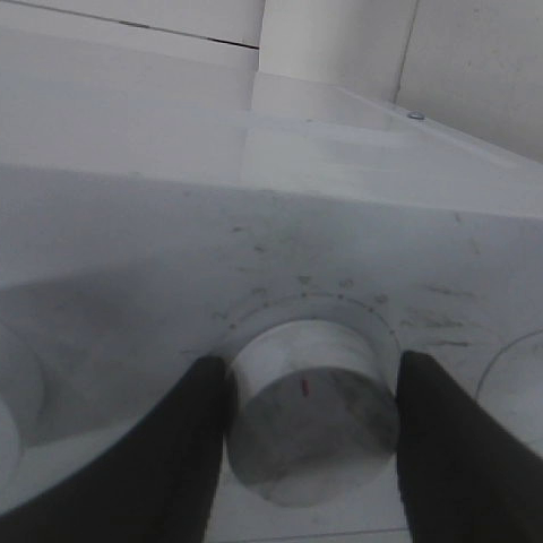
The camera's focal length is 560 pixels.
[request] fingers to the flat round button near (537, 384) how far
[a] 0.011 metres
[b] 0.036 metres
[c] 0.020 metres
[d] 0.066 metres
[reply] [d]
